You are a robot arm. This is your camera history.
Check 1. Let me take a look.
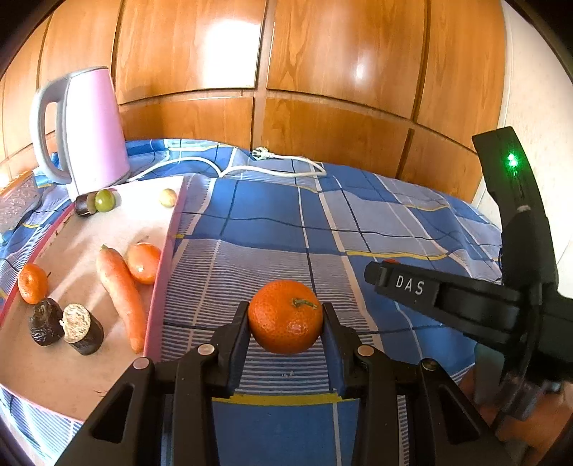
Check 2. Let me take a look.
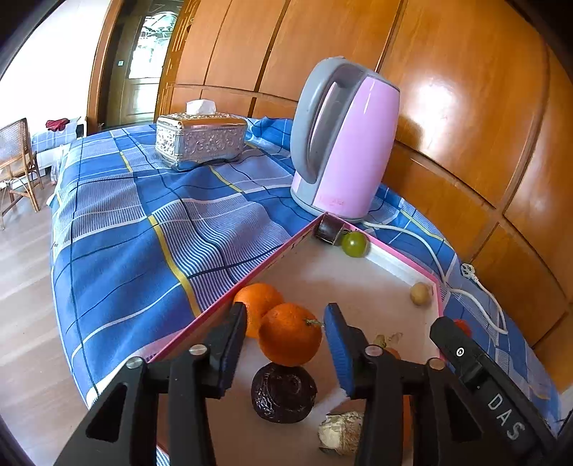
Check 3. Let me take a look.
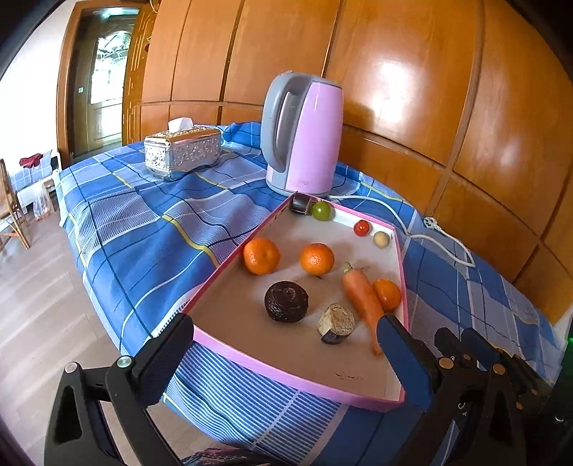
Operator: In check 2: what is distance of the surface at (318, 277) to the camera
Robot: The surface at (318, 277) sits about 22.7 centimeters away.
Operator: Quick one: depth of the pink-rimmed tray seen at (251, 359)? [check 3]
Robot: 13.4 centimeters.
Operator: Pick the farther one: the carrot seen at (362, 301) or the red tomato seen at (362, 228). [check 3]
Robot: The red tomato is deeper.
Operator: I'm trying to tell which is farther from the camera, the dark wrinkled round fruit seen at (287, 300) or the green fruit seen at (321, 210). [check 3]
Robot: Probably the green fruit.
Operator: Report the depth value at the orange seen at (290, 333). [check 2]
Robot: 11.2 centimeters or so.
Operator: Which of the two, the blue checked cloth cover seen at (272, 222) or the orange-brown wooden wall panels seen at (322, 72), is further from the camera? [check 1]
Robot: The orange-brown wooden wall panels is further away.
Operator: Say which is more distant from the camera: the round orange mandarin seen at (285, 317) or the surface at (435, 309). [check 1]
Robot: The round orange mandarin seen at (285, 317) is further away.
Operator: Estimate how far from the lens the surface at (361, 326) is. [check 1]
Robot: That's 16.0 centimeters.
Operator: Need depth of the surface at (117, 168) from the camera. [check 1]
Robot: It's roughly 28.9 centimeters from the lens.
